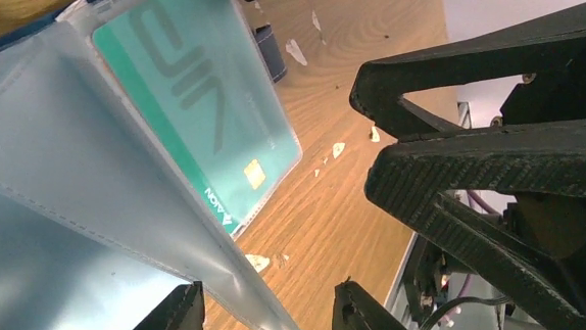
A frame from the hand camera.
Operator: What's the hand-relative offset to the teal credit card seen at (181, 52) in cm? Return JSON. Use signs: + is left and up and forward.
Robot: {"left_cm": 2.9, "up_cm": 4.8, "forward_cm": 6.5}
